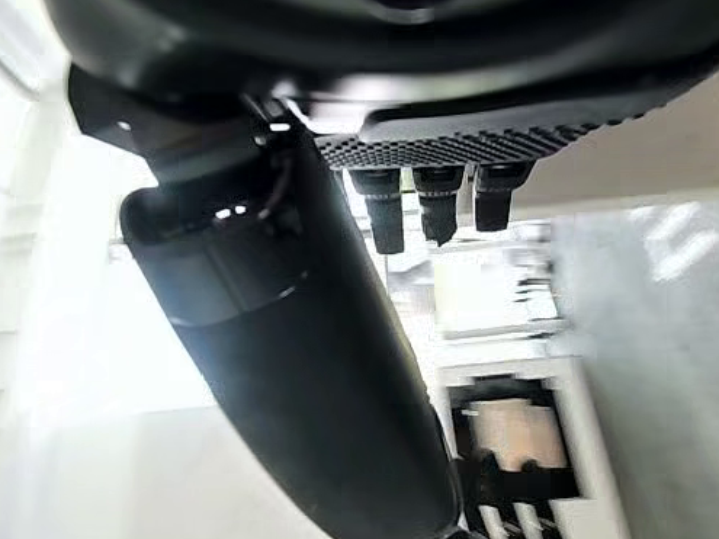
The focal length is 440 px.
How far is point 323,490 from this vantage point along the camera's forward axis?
0.07 meters

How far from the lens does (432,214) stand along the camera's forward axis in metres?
0.17

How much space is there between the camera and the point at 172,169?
5.7cm

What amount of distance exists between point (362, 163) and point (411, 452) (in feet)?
0.19

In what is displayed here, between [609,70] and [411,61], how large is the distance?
0.072ft

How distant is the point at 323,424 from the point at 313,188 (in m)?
0.04

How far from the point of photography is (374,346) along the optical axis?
6.6 centimetres

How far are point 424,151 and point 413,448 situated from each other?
56mm

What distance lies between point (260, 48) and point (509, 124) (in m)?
0.03

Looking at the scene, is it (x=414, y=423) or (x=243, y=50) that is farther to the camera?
(x=414, y=423)

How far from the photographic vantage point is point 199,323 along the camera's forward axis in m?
0.06

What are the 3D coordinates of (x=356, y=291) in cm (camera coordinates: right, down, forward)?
(0.0, 0.3, 6.3)

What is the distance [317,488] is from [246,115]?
6.0 cm

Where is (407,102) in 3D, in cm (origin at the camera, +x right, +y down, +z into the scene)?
(0.6, -2.0, 5.3)

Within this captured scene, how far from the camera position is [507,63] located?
0.154 feet

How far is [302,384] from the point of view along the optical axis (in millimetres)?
64

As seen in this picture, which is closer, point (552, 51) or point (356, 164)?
point (552, 51)

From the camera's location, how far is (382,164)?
9.7 cm

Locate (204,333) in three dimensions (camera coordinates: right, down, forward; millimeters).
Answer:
(-22, 9, 63)

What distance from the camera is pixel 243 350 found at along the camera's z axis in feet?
0.21

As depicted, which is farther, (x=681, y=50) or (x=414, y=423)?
(x=414, y=423)
